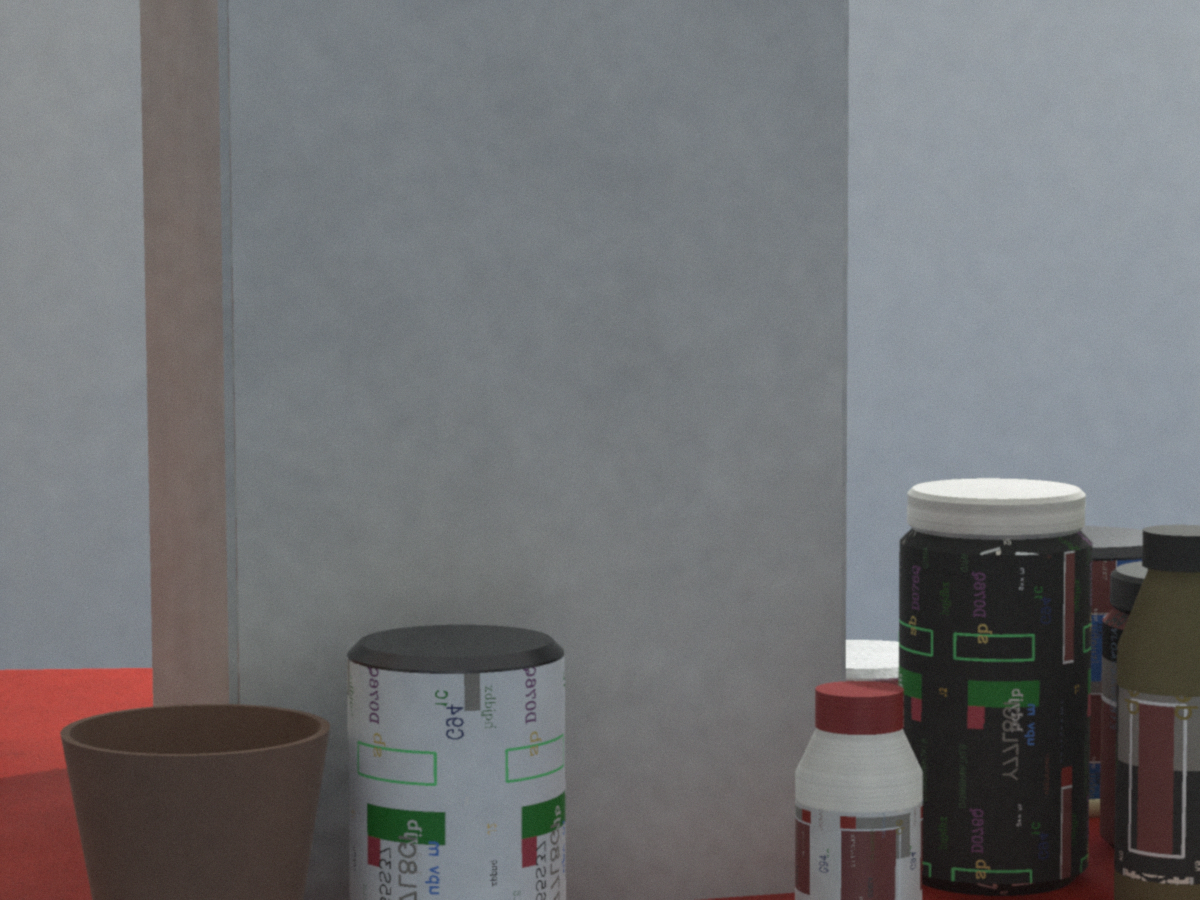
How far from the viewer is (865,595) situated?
4.689 meters

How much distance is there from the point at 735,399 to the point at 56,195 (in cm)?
384.2

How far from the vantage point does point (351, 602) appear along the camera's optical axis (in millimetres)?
1157

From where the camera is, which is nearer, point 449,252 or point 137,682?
point 449,252

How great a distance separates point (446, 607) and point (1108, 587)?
0.309 m

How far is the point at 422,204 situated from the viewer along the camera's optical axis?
1148 mm

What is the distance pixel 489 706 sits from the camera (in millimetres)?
1081

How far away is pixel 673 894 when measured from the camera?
3.938 ft

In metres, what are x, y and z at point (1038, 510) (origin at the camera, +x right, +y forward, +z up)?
(0.159, 1.189, -0.022)

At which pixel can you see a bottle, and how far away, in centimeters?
[858, 799], 109.4 centimeters

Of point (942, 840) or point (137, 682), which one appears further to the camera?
point (137, 682)

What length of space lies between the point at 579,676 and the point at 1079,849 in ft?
0.655

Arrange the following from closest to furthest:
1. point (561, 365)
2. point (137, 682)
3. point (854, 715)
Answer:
point (854, 715)
point (561, 365)
point (137, 682)

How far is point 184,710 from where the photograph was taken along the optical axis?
3.758 ft

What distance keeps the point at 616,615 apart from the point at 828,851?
133 millimetres

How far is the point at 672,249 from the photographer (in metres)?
1.174

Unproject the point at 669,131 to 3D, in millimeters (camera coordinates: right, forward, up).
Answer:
(25, 1169, 114)

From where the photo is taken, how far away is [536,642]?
43.64 inches
